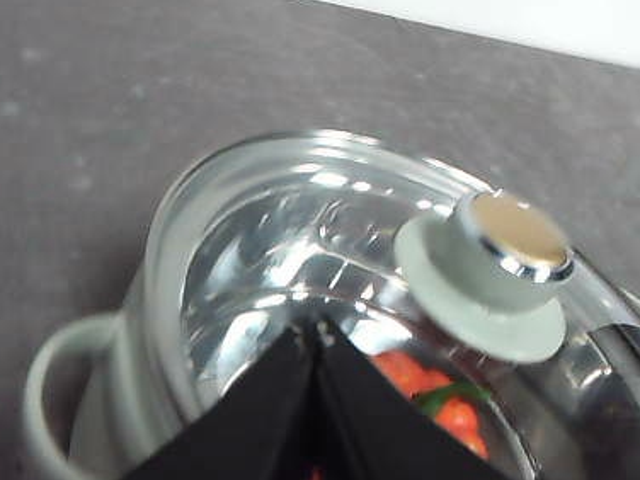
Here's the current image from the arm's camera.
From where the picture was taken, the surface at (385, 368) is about 375 millimeters away.
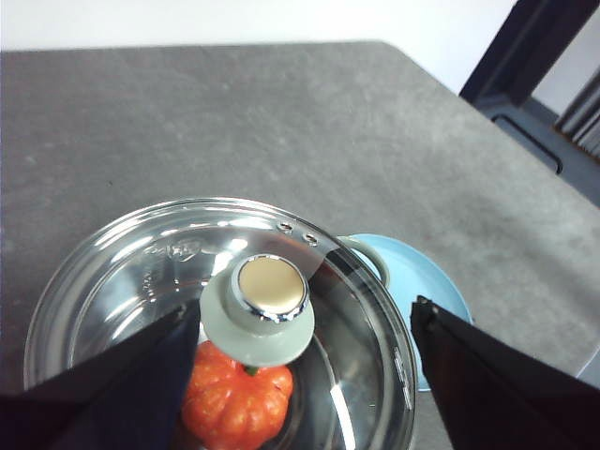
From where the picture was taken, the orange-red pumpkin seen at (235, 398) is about 277 millimeters away.
